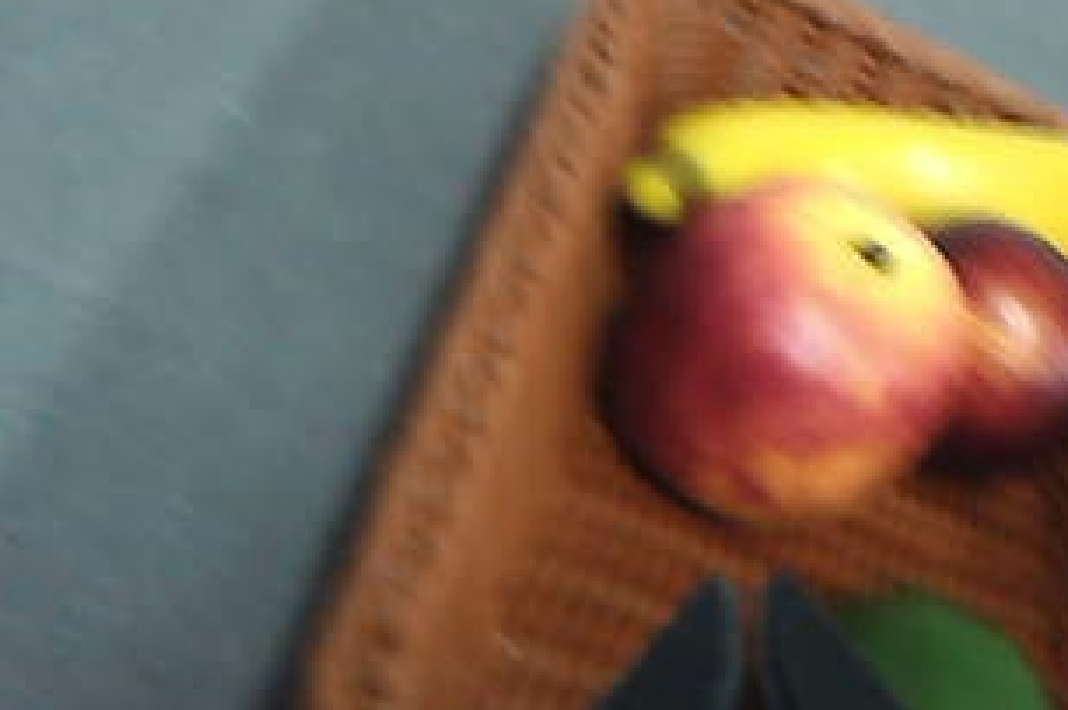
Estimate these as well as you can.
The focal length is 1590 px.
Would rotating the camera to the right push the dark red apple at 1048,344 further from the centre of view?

no

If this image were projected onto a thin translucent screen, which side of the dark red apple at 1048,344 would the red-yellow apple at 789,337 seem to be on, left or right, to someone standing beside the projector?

left

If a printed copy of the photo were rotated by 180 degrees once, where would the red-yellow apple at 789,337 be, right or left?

left

